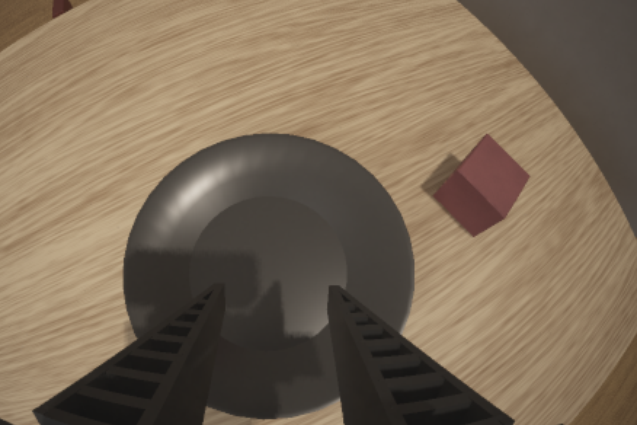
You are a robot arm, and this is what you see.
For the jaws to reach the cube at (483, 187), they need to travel 4.5 inches right, 0.9 inches up and 2.6 inches forward.
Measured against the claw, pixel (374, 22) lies right.
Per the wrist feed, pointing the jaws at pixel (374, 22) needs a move up.
